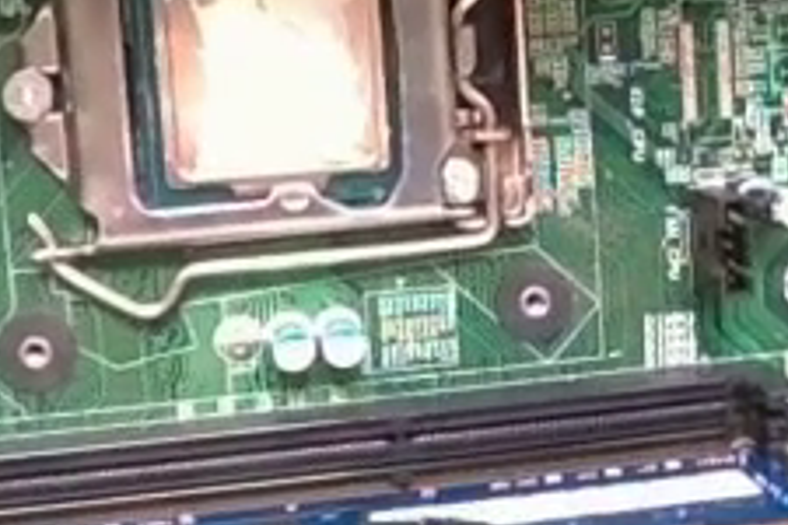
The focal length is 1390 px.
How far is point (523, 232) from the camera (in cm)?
21.0
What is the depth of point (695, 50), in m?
0.210
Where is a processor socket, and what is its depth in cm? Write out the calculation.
Location: (288, 78)
Endpoints: (29, 132), (523, 80)
Size in the image = sqrt((523 - 29)**2 + (132 - 80)**2) = 497 px
Physical size ~ 7.3 cm
Depth = focal length * physical size / size in the image = 1390 * 7.3 / 497 = 20.4 cm
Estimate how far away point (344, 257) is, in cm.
20.2
